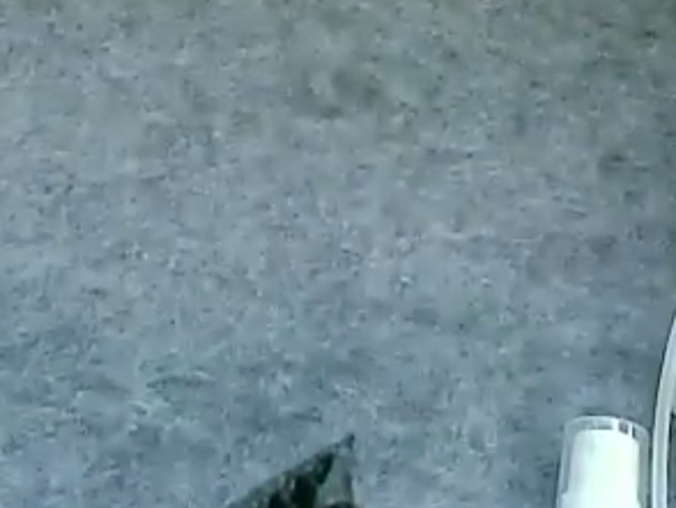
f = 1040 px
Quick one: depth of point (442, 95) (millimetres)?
Approximately 274 millimetres
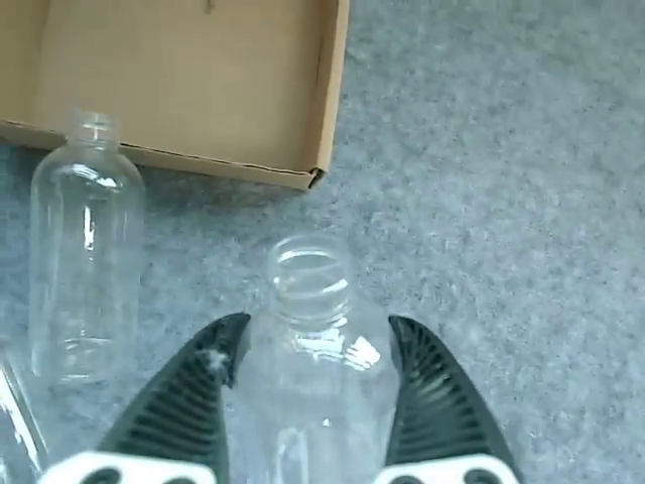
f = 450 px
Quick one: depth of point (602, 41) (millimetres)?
Approximately 295 millimetres
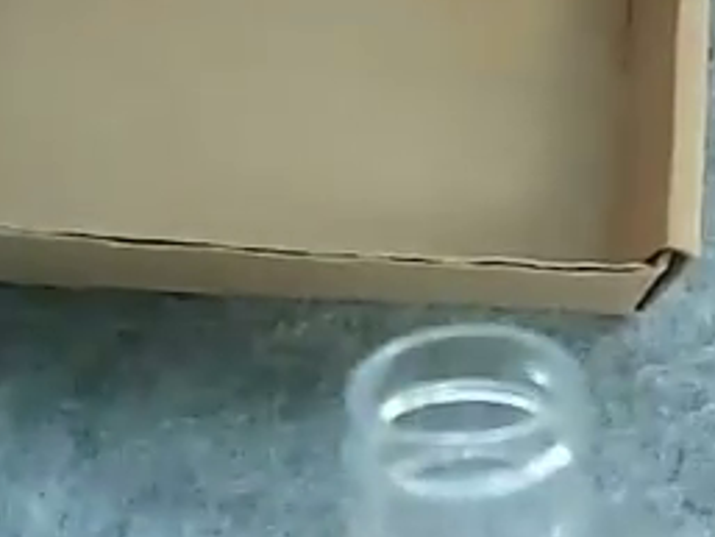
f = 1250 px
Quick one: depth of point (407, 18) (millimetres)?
Approximately 265 millimetres
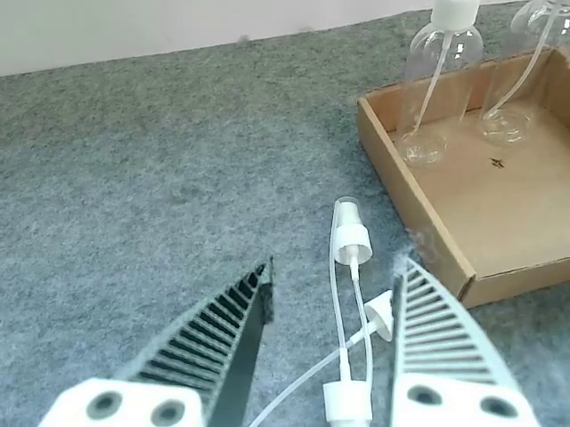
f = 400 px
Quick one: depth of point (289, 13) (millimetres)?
Approximately 401 millimetres
